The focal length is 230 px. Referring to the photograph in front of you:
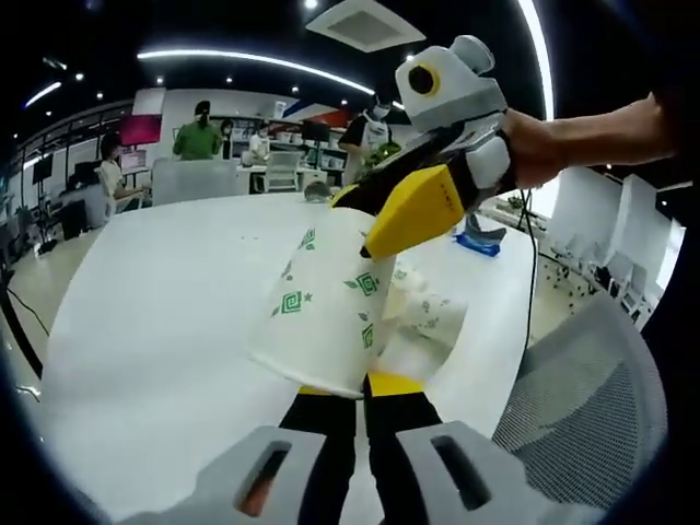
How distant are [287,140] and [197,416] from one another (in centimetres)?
598.8

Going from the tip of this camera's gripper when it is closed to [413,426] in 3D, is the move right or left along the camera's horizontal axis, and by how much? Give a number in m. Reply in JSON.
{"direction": "right", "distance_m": 0.021}

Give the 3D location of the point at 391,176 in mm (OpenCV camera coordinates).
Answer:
(27, -66, 167)

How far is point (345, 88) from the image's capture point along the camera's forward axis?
14.759 feet

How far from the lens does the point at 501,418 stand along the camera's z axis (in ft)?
0.683

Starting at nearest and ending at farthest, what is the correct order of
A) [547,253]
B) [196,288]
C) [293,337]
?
[293,337] < [196,288] < [547,253]

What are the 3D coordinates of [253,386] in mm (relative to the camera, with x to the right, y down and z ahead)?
(-107, 130, 200)

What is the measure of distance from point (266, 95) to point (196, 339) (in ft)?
19.935

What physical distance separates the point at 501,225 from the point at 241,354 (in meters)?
1.881

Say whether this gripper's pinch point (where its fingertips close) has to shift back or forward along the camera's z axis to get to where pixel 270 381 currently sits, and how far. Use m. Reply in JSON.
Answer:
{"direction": "forward", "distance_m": 0.089}

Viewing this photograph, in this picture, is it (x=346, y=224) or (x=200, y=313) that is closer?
(x=346, y=224)

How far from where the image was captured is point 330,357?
3.43 inches

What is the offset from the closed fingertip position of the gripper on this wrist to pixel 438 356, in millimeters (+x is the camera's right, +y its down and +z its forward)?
(116, 77, 161)

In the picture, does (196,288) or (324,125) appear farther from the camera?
(324,125)

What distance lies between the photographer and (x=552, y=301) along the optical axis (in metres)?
2.190

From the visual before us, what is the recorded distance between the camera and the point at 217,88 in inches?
128.71

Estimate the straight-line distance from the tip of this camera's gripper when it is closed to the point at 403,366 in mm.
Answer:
170

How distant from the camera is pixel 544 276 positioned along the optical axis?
117.04 inches

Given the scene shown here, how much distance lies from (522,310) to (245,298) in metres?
0.567

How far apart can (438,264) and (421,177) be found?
20.99 inches

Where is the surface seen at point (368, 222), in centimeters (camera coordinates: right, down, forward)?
(0.6, -2.0, 11.5)

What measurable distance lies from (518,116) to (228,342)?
39.0cm

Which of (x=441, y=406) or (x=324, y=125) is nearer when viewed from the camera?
(x=441, y=406)

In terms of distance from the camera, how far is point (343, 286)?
0.326 feet

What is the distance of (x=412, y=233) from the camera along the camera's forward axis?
94 mm

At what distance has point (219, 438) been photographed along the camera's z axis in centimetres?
13.5

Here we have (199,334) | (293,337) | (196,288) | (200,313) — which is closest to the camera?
(293,337)
